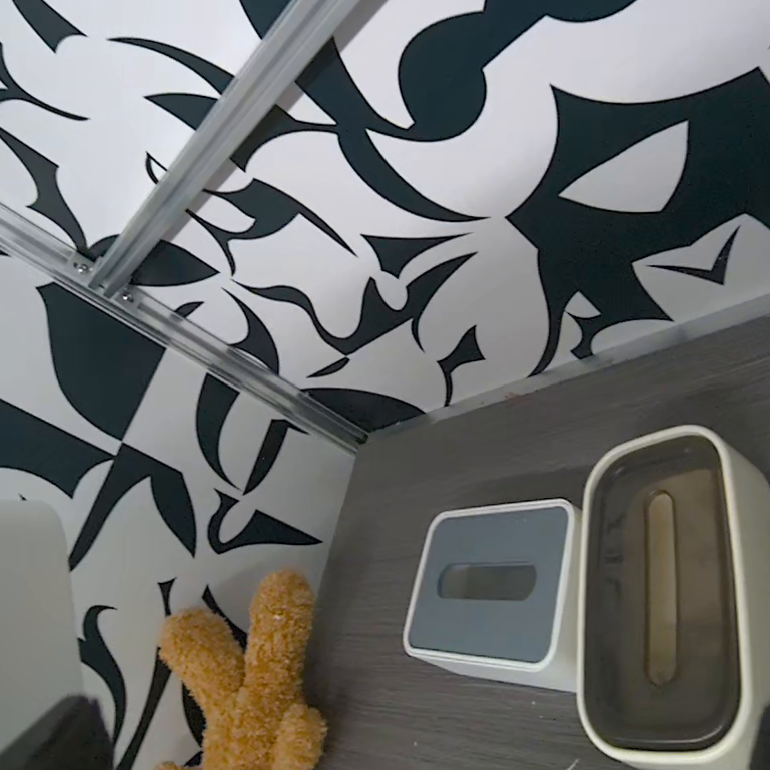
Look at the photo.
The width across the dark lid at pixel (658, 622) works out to 0.099m.
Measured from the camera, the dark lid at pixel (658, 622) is 0.424m away.
